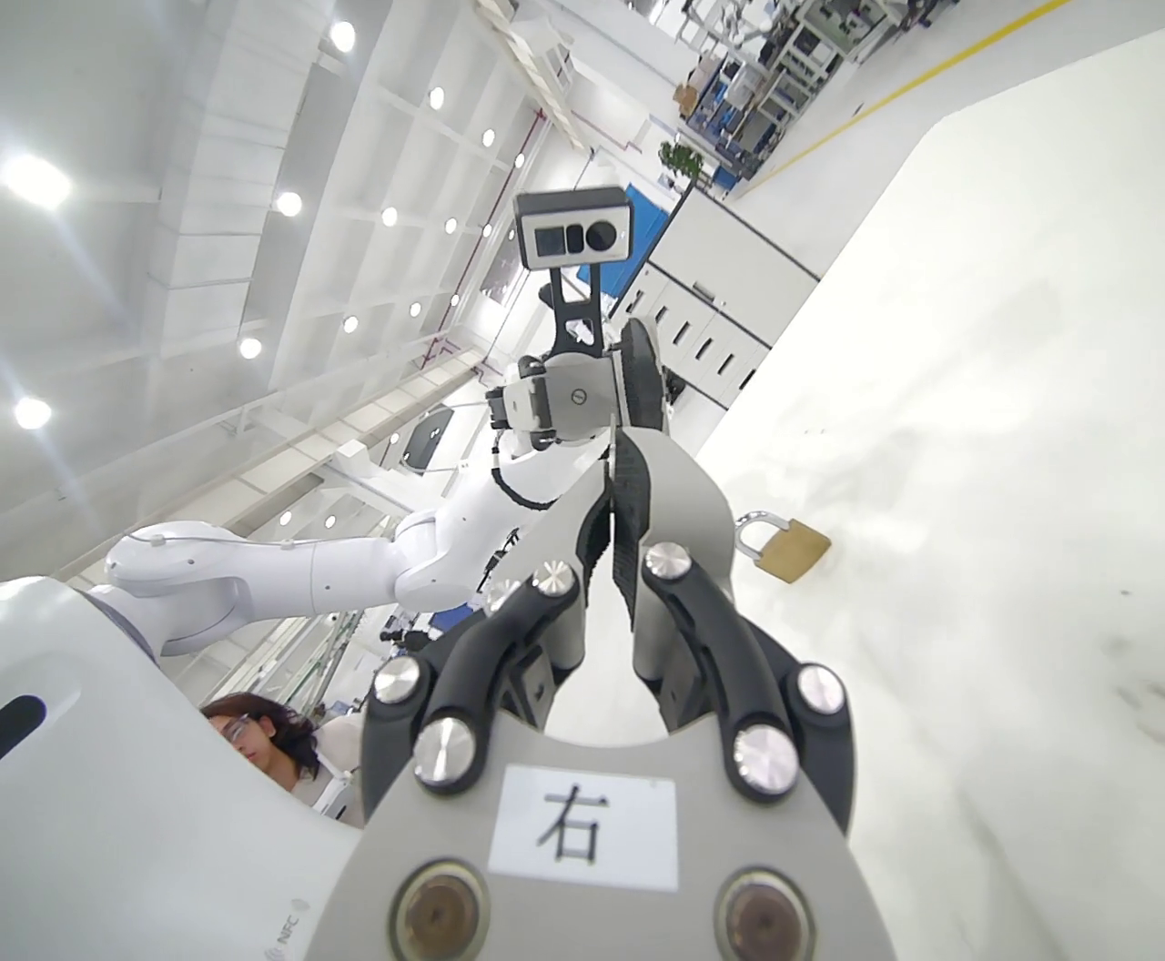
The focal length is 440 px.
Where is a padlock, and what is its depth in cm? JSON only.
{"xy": [795, 549], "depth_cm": 29.9}
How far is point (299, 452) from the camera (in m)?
4.758
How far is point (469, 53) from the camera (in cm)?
403.4
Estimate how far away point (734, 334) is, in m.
2.401
